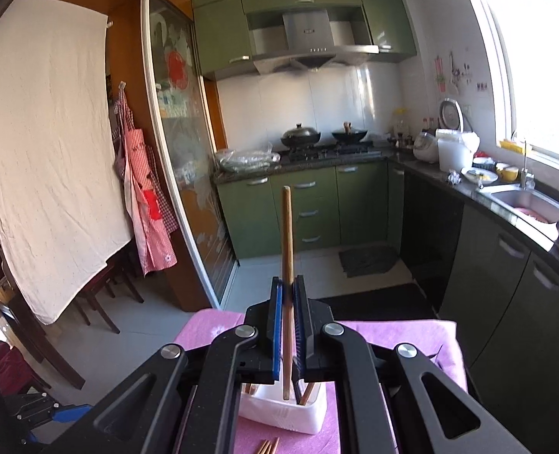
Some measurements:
the holder near (286, 416) observed depth ... 0.204 meters
point (335, 193) range from camera ... 1.685 meters
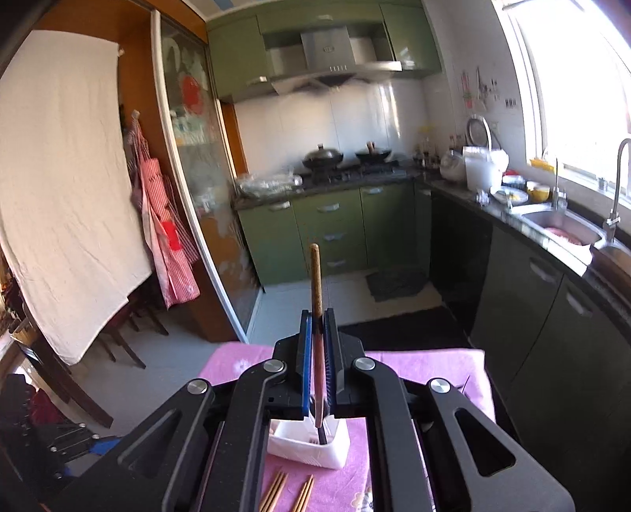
point (375, 396) observed depth ... 0.063 meters
point (160, 136) range from camera ... 0.905 meters
